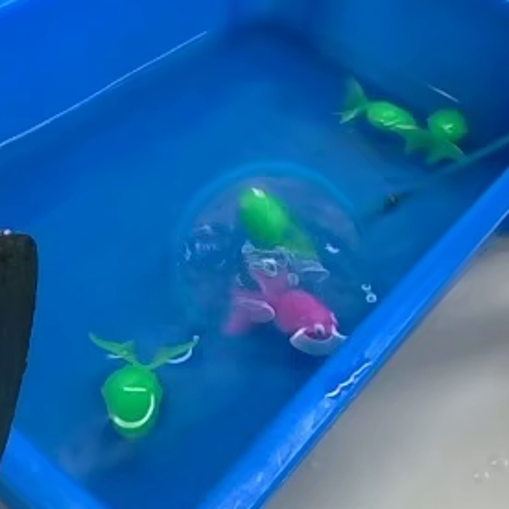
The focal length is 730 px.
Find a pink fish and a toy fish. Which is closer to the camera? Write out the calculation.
Pink fish: pixel (283, 305), depth: about 25.5 cm
Toy fish: pixel (131, 391), depth: about 22.5 cm
Compare the depths: 22.5 < 25.5
Closer to the camera: toy fish
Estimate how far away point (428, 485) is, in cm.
23.8
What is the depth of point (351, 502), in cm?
23.0
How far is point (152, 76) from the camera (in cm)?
34.9
